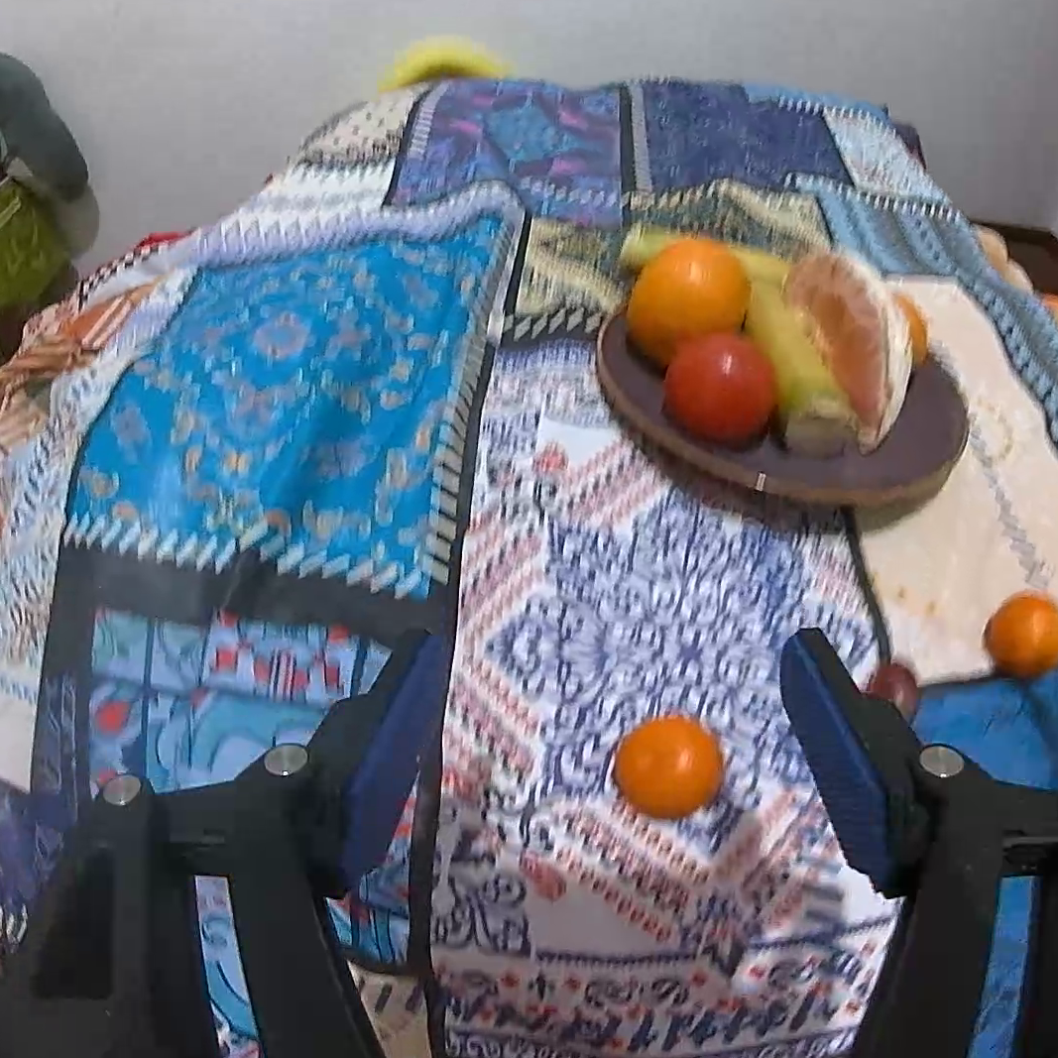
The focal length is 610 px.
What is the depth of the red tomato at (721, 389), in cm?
25.8
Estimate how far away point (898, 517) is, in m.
0.259
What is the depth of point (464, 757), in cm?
18.5
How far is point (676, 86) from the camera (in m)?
0.569
